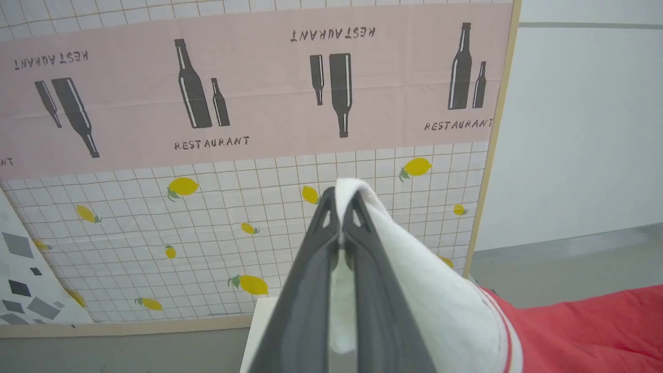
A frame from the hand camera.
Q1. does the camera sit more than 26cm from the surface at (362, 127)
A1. yes

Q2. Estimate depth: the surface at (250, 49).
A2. About 52.3cm from the camera.

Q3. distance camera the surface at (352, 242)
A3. About 7.8cm.

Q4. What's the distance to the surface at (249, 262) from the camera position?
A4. That's 75.6cm.

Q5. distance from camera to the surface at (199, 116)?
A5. Its depth is about 57.0cm.

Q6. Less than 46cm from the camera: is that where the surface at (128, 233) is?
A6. no

